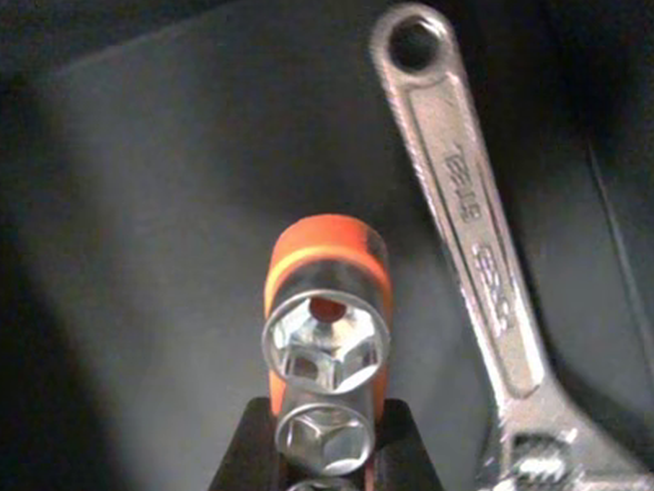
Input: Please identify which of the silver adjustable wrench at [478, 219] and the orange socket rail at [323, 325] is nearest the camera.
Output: The orange socket rail.
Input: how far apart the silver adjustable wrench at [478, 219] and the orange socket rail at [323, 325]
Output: Around 63 mm.
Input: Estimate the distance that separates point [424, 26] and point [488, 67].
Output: Around 19 mm.
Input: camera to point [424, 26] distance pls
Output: Around 122 mm.
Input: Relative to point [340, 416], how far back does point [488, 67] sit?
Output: Around 52 mm.
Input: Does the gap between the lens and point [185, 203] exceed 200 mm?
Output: No.
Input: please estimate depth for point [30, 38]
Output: Around 114 mm.
